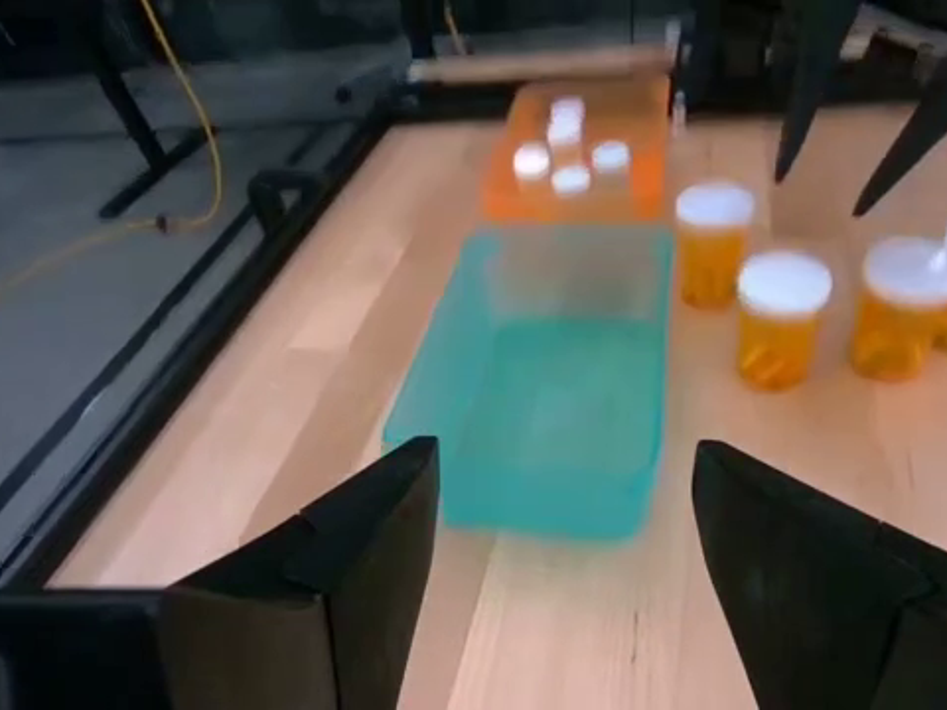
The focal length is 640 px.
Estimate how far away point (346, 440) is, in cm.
38.8
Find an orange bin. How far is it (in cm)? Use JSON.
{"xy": [622, 105], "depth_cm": 53.5}
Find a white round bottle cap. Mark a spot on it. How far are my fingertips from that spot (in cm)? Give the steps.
Where the fingertips would meet: at (572, 473), depth ≈ 11.0 cm
White round bottle cap: at (786, 277), depth ≈ 33.2 cm
Ahead = object depth - fingertip depth = 33.2 - 11.0 = 22.2 cm
Right of the fingertips ≈ 13.2 cm
Down from the fingertips ≈ -6.3 cm
Distance = √(ahead² + right² + down²) = √(22.2² + 13.2² + (-6.3)²) = 26.6 cm
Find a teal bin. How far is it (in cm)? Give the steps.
Pixel: (535, 377)
Edge pixels: (410, 370), (662, 385)
Size in the image = √((662 - 410)² + (385 - 370)²) = 252 px
Actual size ≈ 14.8 cm
Distance = focal length × actual size / size in the image = 640 × 14.8 / 252 = 37.6 cm
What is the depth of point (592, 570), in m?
0.305
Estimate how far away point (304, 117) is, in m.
2.930
